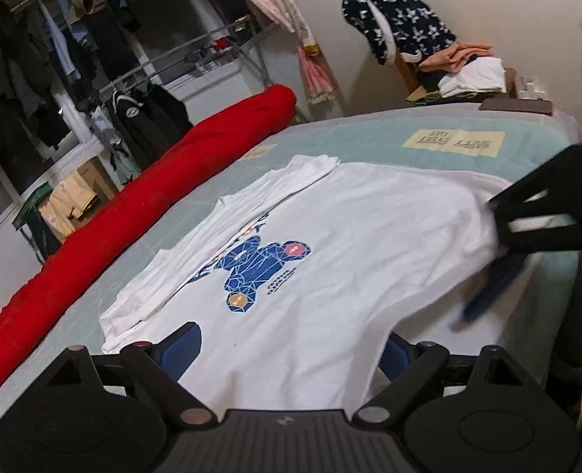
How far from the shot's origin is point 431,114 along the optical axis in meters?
0.496

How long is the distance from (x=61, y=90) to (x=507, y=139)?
2723 mm

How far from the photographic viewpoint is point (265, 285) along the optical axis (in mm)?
285

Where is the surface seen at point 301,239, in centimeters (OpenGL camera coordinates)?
(1.1, -0.3, -32.4)

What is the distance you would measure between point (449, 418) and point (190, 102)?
2.724 m

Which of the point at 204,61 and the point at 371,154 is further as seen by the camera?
the point at 204,61

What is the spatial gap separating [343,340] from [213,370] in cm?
11.0

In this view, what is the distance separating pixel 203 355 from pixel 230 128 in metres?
0.759

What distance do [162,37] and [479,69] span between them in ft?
8.056

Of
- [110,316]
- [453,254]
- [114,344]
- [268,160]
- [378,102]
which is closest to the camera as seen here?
[453,254]

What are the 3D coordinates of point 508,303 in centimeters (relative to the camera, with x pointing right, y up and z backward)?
(14.2, -4.1, -15.6)

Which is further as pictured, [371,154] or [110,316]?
[371,154]

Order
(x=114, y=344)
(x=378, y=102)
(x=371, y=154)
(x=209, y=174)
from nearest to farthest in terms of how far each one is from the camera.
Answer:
(x=114, y=344) → (x=371, y=154) → (x=209, y=174) → (x=378, y=102)

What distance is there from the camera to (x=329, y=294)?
236mm

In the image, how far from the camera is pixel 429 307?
7.02 inches

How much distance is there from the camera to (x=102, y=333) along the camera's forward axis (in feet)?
1.265

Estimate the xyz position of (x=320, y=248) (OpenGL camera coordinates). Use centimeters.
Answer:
(2.9, -1.1, -29.5)

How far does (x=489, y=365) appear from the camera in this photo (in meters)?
0.073

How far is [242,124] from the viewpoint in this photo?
87.4cm

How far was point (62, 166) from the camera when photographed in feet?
5.943

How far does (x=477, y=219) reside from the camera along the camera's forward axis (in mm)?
229

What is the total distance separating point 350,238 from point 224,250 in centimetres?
17.2

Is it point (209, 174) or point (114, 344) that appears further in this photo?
point (209, 174)
